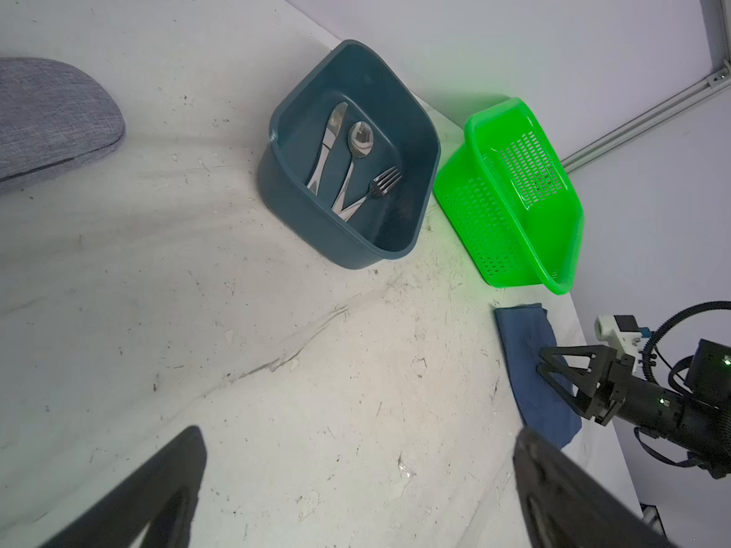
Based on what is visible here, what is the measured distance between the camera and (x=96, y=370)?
0.180 metres

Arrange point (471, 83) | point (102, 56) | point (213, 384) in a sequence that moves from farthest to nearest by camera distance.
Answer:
point (471, 83) → point (102, 56) → point (213, 384)

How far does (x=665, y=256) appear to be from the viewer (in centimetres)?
66.1

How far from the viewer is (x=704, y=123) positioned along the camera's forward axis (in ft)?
2.082

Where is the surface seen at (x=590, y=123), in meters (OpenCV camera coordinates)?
(0.513, -0.322, 0.703)

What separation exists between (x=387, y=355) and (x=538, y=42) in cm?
54.3

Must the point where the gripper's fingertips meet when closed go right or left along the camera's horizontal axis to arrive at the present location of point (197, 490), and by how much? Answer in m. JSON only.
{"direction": "left", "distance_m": 0.048}

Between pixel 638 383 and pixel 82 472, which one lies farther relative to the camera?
pixel 638 383

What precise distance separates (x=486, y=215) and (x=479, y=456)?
282 millimetres

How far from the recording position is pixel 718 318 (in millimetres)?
605

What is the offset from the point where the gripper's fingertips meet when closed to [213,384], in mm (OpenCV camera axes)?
(-104, 22, 120)

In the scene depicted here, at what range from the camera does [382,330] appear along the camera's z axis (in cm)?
32.5

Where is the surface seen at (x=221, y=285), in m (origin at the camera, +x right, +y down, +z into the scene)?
(-0.112, 0.008, 0.239)

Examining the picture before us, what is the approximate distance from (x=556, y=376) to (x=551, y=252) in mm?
194

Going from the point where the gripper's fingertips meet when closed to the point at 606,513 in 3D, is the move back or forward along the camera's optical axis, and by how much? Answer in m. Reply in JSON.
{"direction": "back", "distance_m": 0.032}

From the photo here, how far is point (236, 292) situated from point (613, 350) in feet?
1.558

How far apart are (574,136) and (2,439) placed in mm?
971

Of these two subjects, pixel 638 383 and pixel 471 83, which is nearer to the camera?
pixel 638 383

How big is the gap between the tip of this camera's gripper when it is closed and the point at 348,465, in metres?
0.189

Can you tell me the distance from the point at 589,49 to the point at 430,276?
1.618 ft

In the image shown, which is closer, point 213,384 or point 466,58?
point 213,384

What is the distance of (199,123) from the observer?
0.271 meters

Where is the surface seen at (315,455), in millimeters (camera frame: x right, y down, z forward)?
(-39, 132, 243)

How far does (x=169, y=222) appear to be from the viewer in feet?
0.755

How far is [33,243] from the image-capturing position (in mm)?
180

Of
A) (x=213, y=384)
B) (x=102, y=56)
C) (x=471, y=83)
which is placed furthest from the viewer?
(x=471, y=83)

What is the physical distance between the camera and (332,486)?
0.797 feet
